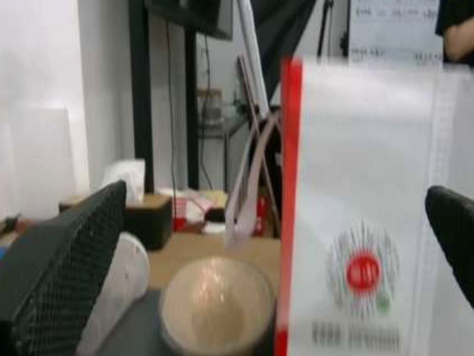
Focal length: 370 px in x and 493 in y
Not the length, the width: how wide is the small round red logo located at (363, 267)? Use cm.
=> Probably around 2 cm.
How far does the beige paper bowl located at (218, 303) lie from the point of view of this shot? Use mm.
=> 554 mm from the camera.
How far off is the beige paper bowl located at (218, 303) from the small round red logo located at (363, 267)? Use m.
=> That's roughly 0.36 m.
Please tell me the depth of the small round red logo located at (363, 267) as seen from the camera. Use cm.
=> Estimated at 23 cm.
